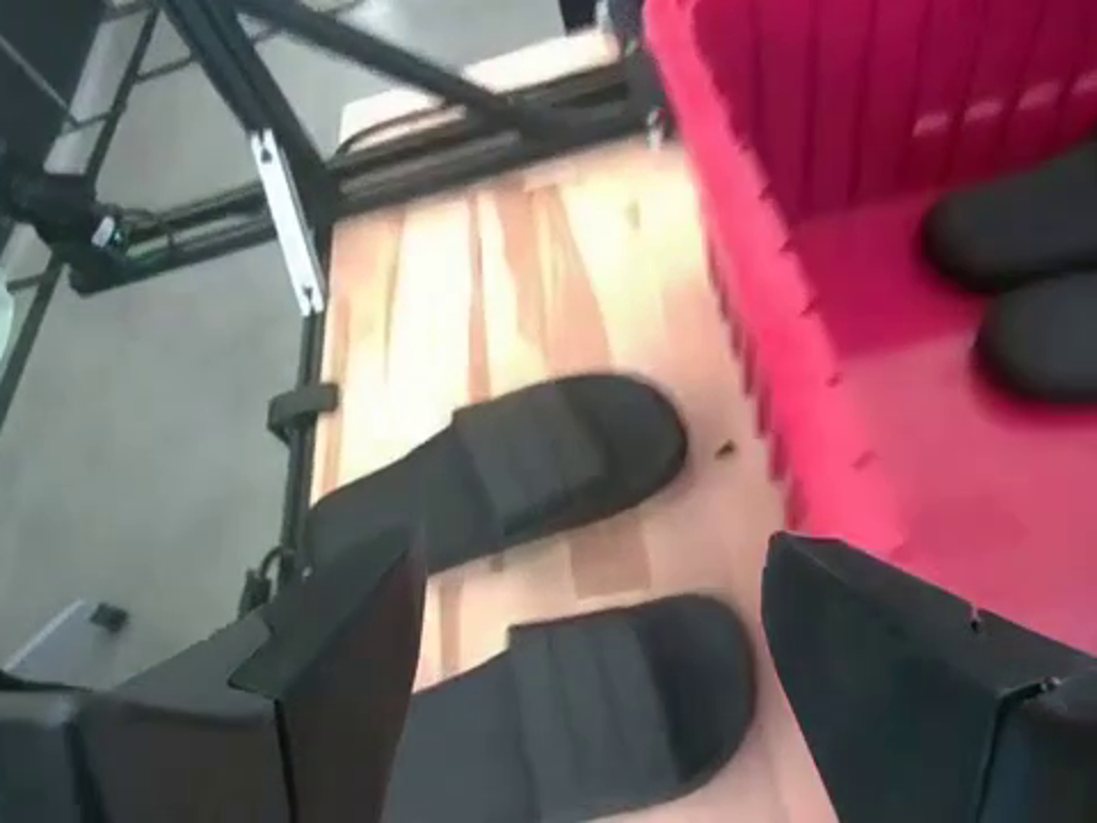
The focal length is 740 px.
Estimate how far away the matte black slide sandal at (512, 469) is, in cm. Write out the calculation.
True size ≈ 25.4 cm
Opposite edges: (304, 537), (677, 416)
Size in the image = sqrt((677 - 304)^2 + (537 - 416)^2) = 392 px
Distance = focal length * true size / size in the image = 740 * 25.4 / 392 = 47.9 cm
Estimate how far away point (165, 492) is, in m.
1.73
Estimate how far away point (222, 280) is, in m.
2.10
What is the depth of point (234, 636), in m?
0.07
